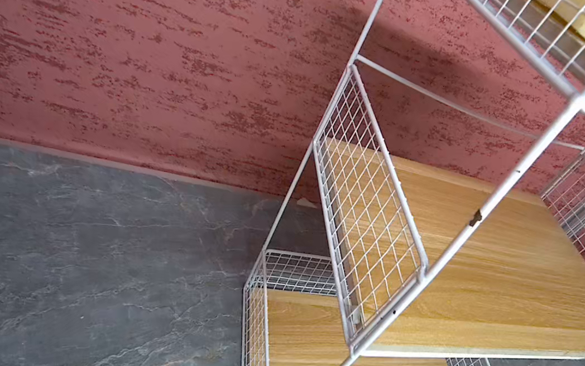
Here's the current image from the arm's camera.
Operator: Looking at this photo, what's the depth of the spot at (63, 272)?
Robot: ~444 millimeters
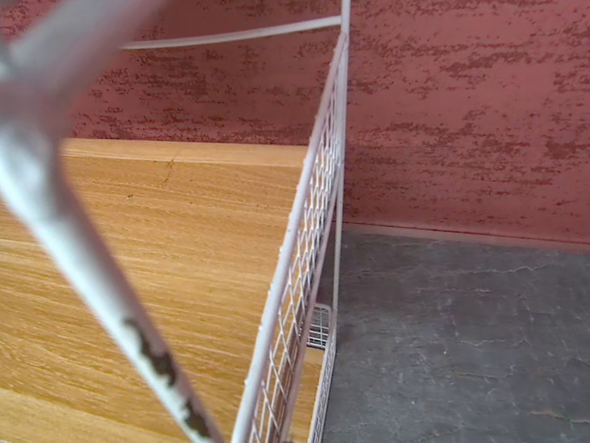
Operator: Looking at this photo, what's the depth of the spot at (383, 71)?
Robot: ~421 millimeters
